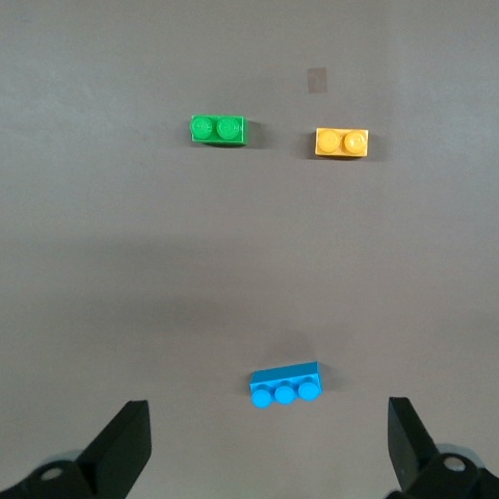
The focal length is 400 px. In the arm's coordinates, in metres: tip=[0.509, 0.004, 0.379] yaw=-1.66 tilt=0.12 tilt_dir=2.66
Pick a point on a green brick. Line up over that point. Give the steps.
Green brick: pixel (211, 129)
Spot straight below the gripper: (302, 242)
Gap right in the picture: about -0.104 m
Gap up in the picture: about 0.145 m
Picture right, in the arm's axes = (cos(yaw), sin(yaw)) = (cos(-1.66), sin(-1.66)) = (-0.089, -0.996)
Picture up, in the arm's axes = (-sin(yaw), cos(yaw)) = (0.996, -0.089)
Move = gap right * picture right + gap up * picture up = -0.104 * (-0.089, -0.996) + 0.145 * (0.996, -0.089) = (0.154, 0.091) m
Goal = tip + move = (0.509, 0.004) + (0.154, 0.091) = (0.663, 0.095) m
Distance to move = sqrt(0.154^2 + 0.091^2) = 0.179 m
Lined up before the move (within 0.02 m)? 0.179 >= 0.02, so no
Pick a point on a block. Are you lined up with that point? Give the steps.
Block: pixel (287, 384)
Spot straight below the gripper: (302, 242)
Gap right in the picture: about -0.021 m
Gap up in the picture: about -0.187 m
Picture right, in the arm's axes = (cos(yaw), sin(yaw)) = (cos(-1.66), sin(-1.66)) = (-0.089, -0.996)
Picture up, in the arm's axes = (-sin(yaw), cos(yaw)) = (0.996, -0.089)
Move = gap right * picture right + gap up * picture up = -0.021 * (-0.089, -0.996) + (-0.187) * (0.996, -0.089) = (-0.184, 0.038) m
Goal = tip + move = (0.509, 0.004) + (-0.184, 0.038) = (0.325, 0.042) m
Distance to move = sqrt((-0.184)^2 + 0.038^2) = 0.188 m
Lined up (within 0.02 m)? 0.188 >= 0.02, so no
